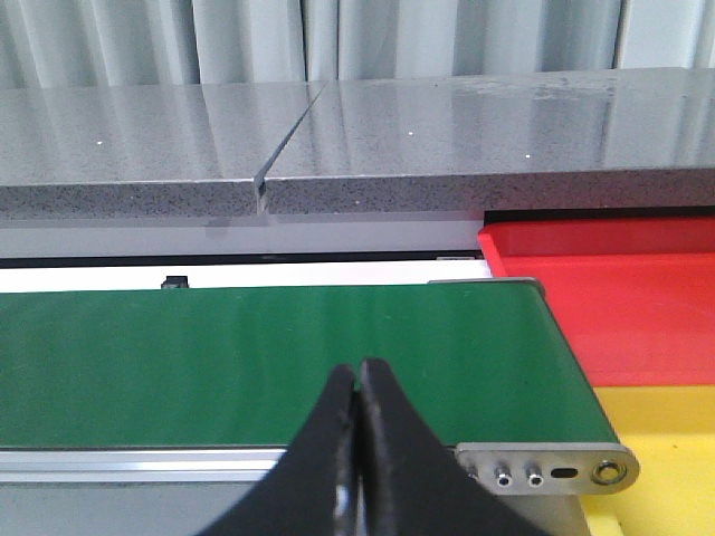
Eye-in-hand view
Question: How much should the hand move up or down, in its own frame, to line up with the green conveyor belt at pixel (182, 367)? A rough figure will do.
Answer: 10 cm down.

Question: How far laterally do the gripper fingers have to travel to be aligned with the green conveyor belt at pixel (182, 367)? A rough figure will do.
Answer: 10 cm to the left.

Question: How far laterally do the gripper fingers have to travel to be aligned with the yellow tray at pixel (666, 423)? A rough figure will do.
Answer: 19 cm to the right.

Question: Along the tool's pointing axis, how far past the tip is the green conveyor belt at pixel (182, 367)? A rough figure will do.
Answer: 17 cm.

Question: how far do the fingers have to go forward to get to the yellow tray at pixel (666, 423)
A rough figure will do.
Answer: 18 cm.

